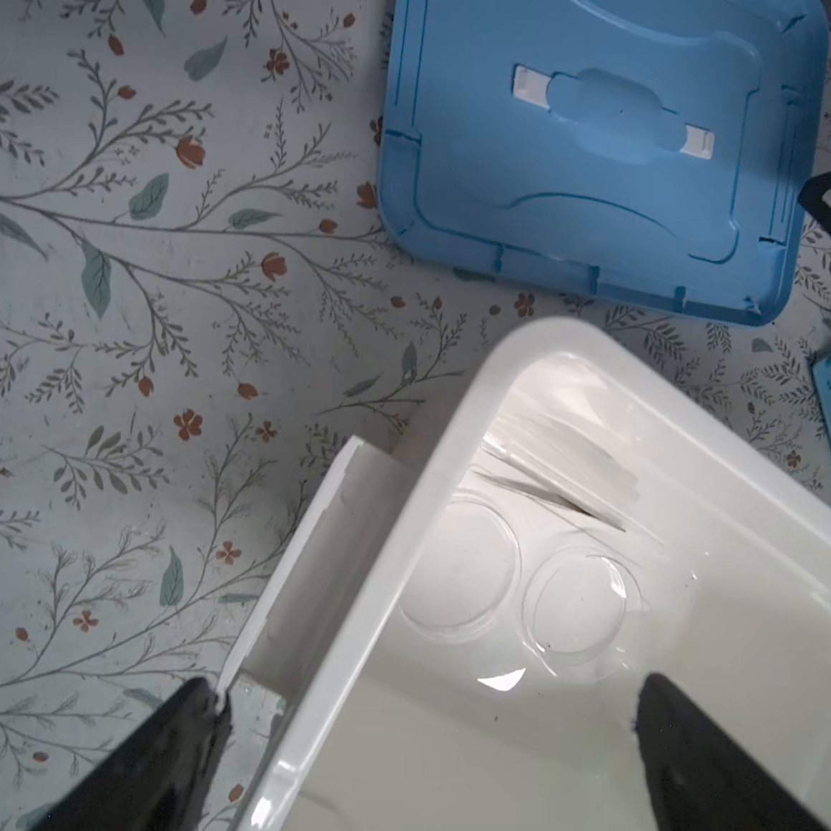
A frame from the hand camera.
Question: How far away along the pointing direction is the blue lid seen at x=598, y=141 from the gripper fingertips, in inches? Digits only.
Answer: 13.0

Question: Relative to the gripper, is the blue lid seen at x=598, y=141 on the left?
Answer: no

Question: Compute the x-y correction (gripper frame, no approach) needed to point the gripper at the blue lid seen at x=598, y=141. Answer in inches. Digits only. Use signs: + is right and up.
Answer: 5.1, 4.2

